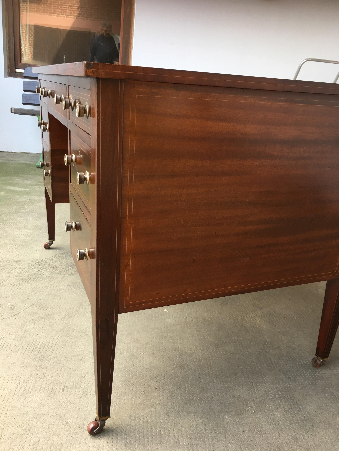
* **the tapered desk leg near (x=103, y=360) grip opening (metres):** 0.04
* **length of the tapered desk leg near (x=103, y=360) (metres):** 0.29
* **the tapered desk leg near (x=103, y=360) depth (from camera) (metres):** 1.25
